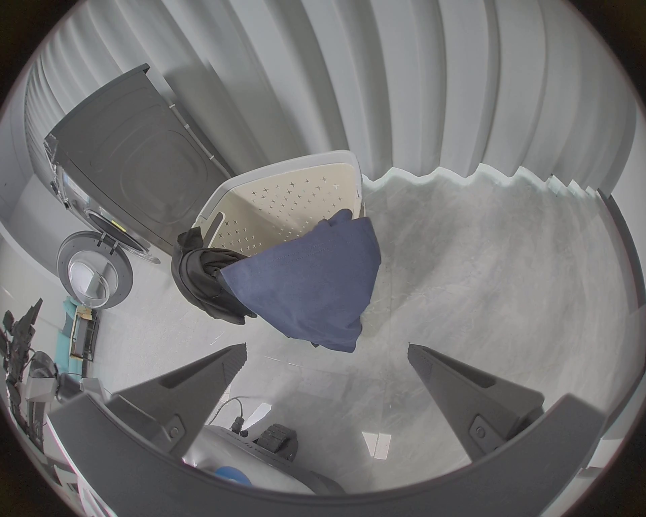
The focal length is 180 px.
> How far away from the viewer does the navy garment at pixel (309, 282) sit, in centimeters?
Close to 17.8 cm.
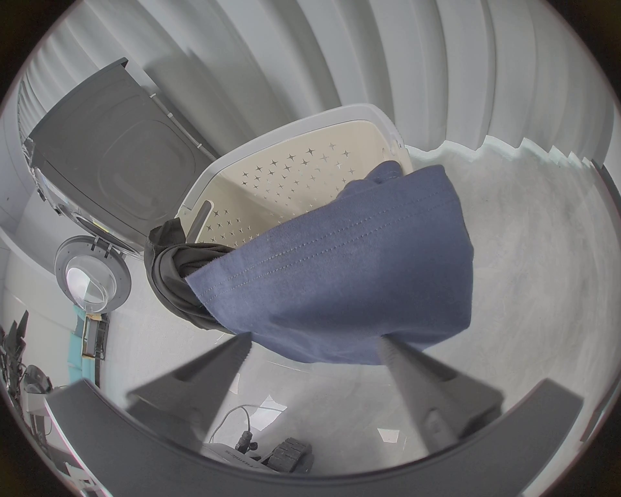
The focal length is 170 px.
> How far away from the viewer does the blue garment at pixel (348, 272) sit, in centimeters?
Close to 7.9 cm.
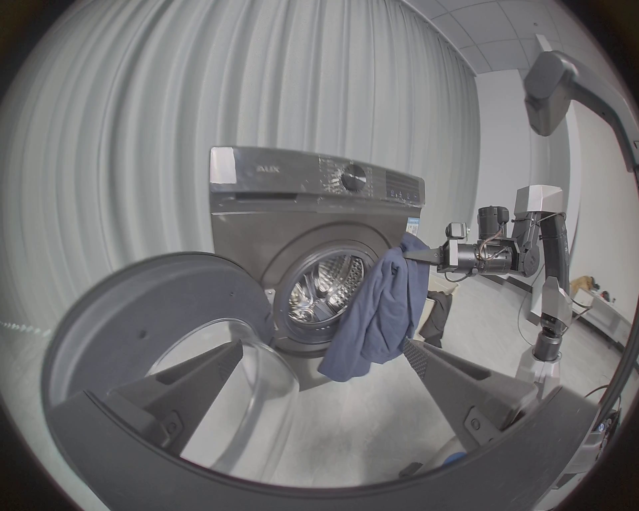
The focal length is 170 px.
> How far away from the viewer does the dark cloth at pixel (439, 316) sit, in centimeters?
Close to 66.8 cm.
